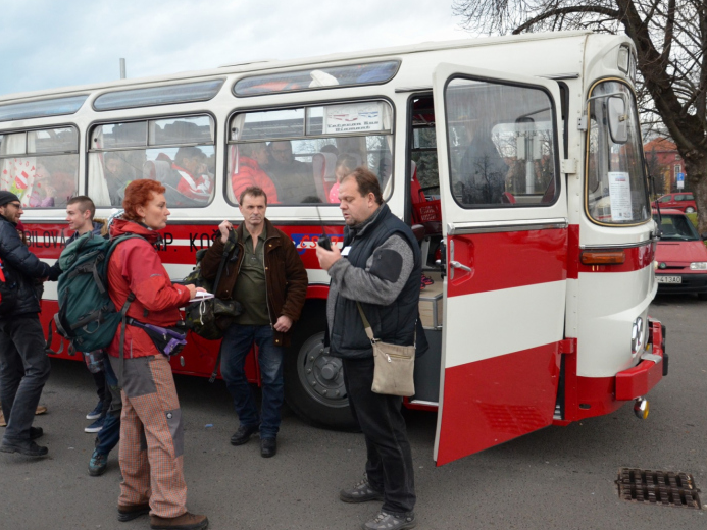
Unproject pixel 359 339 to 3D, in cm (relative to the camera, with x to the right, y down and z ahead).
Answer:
(3, 38, 357)

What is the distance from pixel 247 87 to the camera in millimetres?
5490

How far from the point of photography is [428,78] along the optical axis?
476 cm

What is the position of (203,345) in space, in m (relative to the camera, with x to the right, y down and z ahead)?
(-1.21, 0.65, 5.67)

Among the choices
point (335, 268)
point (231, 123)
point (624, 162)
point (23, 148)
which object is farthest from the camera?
point (23, 148)

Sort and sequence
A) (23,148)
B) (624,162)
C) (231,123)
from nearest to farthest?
1. (624,162)
2. (231,123)
3. (23,148)

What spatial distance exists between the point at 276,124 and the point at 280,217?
71cm

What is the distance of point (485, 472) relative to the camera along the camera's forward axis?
452cm

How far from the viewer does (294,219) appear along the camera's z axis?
523 cm

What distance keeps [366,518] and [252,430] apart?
1.52 meters

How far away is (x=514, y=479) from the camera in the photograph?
4.39 meters

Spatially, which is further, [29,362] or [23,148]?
[23,148]

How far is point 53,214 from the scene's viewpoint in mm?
6472

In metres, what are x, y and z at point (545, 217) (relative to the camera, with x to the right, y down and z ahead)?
(1.17, -0.29, 4.25)

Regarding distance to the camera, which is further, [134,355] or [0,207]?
[0,207]

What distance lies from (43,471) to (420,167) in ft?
12.6

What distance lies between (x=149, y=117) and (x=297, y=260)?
2044 mm

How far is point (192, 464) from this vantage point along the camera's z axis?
4.79 metres

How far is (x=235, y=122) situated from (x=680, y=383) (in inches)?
181

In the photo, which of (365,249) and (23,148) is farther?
(23,148)

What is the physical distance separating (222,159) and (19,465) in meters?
2.63

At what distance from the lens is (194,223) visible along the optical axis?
5594mm

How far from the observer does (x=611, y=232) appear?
14.4 ft
